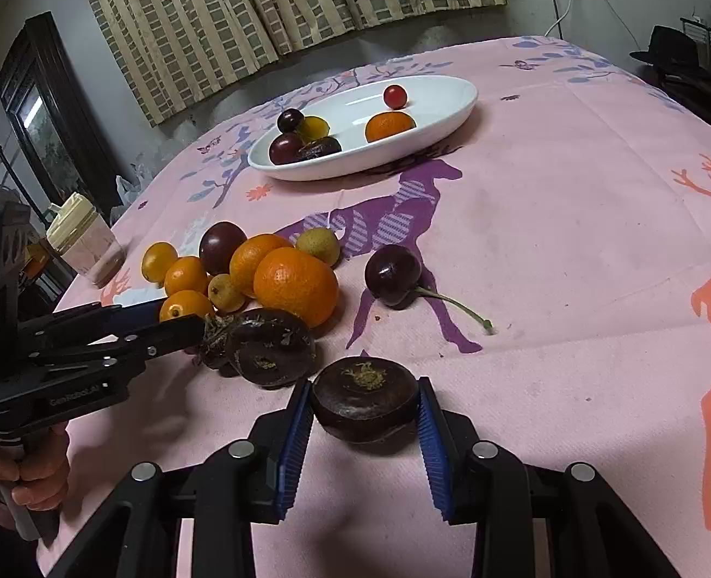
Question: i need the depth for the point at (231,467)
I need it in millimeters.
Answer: Around 66 millimeters.

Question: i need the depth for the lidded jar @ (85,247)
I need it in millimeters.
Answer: Around 323 millimeters.

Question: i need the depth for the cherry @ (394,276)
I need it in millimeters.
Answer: Around 159 millimeters.

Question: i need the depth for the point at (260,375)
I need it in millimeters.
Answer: Around 151 millimeters.

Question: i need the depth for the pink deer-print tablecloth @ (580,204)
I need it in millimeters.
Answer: Around 166 millimeters.

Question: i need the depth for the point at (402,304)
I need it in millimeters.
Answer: Around 169 millimeters.

